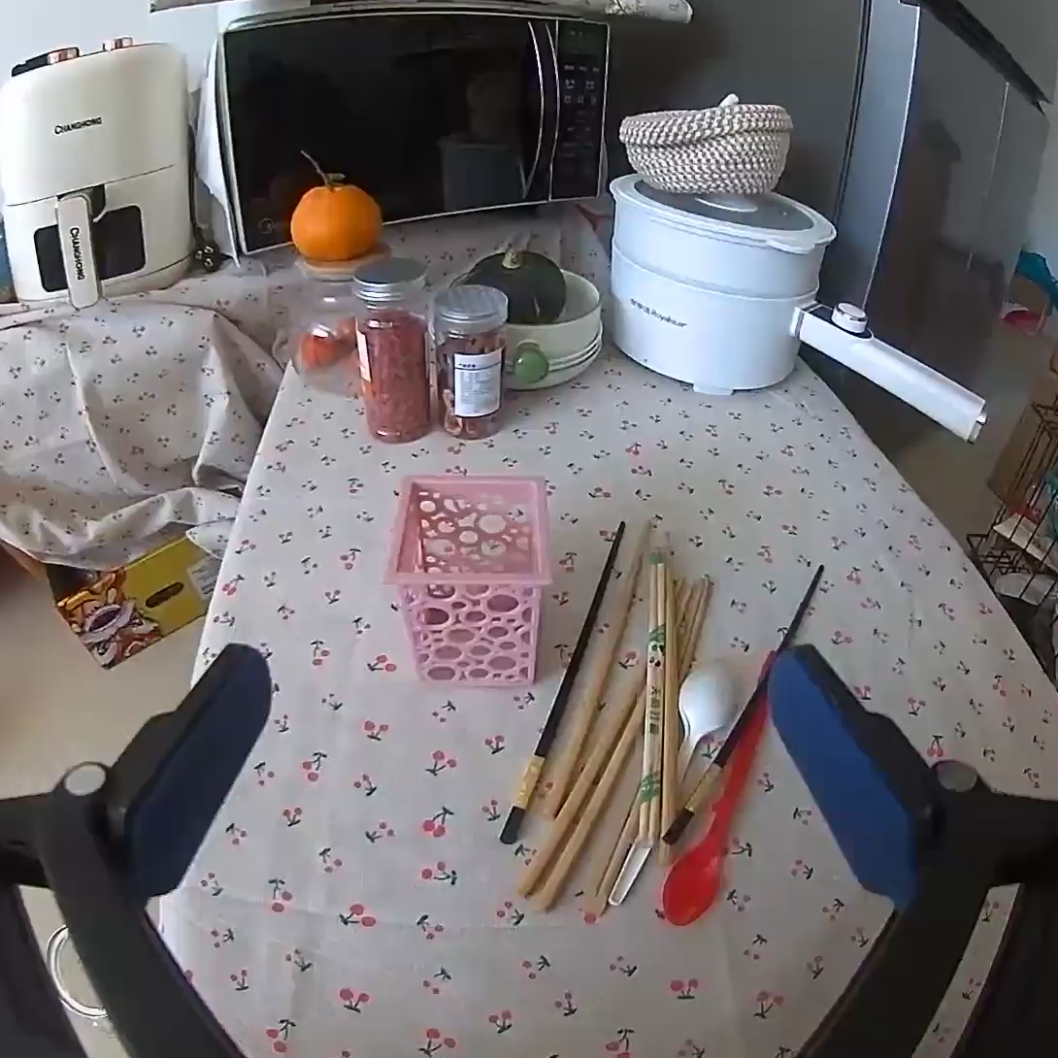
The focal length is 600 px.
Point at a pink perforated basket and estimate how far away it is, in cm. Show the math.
Pixel: (471, 540)
Endpoints: (466, 683), (469, 476)
Apparent size = sqrt((469 - 466)^2 + (683 - 476)^2) = 207 px
Real size ≈ 11.0 cm
Depth = focal length * real size / apparent size = 600 * 11.0 / 207 = 31.9 cm
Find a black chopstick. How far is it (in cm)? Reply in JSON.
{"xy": [583, 641], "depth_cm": 33.6}
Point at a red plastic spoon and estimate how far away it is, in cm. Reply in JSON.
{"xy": [691, 885], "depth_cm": 22.3}
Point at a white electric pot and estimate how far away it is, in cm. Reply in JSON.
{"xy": [713, 299], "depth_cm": 47.6}
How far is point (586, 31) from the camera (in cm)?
51.7
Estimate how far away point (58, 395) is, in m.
0.464
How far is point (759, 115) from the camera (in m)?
0.410
